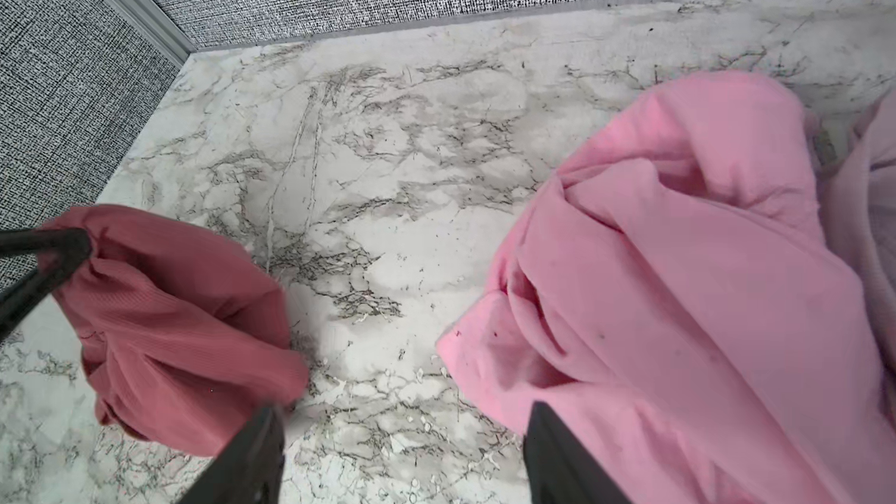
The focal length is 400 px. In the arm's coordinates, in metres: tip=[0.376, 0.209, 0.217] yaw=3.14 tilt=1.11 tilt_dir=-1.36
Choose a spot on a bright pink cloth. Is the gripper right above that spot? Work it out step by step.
Bright pink cloth: at (686, 288)
Where the gripper would land: (528, 463)
Offset right in the picture: about 0.092 m
Offset up in the picture: about 0.055 m
Picture right, in the arm's axes = (cos(yaw), sin(yaw)) = (cos(3.14), sin(3.14)) = (-1.000, 0.002)
Picture up, in the arm's axes = (-sin(yaw), cos(yaw)) = (-0.002, -1.000)
Move = offset right * picture right + offset up * picture up = 0.092 * (-1.000, 0.002) + 0.055 * (-0.002, -1.000) = (-0.092, -0.055) m
Target = tip + move = (0.376, 0.209) + (-0.092, -0.055) = (0.284, 0.154) m
Length of the move = sqrt((-0.092)^2 + (-0.055)^2) = 0.107 m
Lined up (within 0.02 m)? 0.107 >= 0.02, so no
